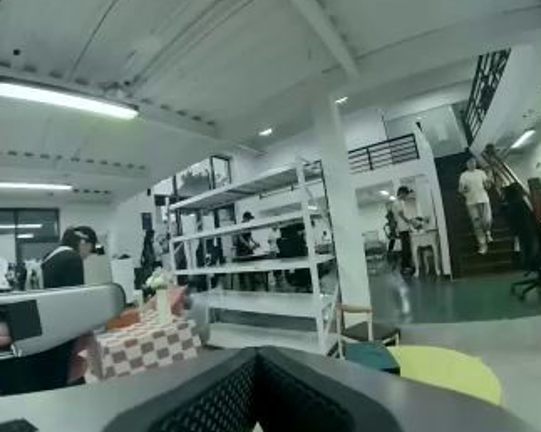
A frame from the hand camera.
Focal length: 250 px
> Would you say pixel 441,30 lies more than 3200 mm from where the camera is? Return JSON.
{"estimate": false}
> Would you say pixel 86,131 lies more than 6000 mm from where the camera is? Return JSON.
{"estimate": false}
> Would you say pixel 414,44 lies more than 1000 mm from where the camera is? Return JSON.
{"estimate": true}
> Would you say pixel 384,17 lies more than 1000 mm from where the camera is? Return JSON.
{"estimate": true}
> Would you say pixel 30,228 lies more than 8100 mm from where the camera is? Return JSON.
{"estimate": false}
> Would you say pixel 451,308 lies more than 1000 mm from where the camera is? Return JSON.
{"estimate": true}
